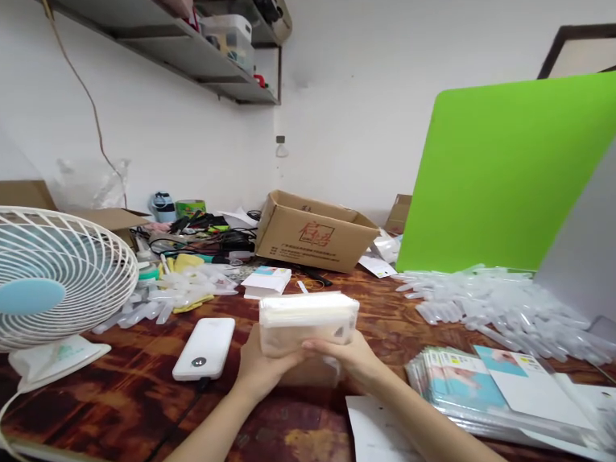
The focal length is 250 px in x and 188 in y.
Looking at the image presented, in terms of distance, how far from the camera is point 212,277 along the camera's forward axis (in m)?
0.618

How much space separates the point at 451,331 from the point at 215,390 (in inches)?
18.34

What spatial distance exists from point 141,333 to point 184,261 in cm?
27.7

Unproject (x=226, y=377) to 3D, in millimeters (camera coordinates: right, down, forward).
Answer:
(-126, 297, 346)

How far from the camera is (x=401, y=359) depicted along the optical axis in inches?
16.15

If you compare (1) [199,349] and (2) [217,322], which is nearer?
(1) [199,349]

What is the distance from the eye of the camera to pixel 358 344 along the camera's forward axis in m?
0.322

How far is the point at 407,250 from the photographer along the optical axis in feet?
2.503

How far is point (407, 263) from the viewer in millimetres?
785

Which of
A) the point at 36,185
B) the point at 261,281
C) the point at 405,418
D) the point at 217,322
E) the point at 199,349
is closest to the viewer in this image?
the point at 405,418

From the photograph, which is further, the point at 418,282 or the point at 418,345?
the point at 418,282

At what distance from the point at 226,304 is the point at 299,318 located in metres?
0.341

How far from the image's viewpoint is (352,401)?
0.979 feet

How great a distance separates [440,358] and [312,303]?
0.821 ft

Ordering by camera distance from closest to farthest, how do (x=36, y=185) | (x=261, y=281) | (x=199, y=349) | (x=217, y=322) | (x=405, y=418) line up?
(x=405, y=418)
(x=199, y=349)
(x=217, y=322)
(x=261, y=281)
(x=36, y=185)

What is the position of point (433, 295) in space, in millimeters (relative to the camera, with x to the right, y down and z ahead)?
(314, 217, 630)

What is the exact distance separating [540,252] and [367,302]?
0.486 meters

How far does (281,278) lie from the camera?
65.4 centimetres

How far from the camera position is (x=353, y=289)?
675 mm

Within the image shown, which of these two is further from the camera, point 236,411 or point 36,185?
point 36,185

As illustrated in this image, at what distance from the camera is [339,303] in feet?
1.032

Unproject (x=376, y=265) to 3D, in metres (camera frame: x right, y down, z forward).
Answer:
(0.214, 0.145, 0.792)

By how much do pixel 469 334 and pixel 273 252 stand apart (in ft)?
1.679
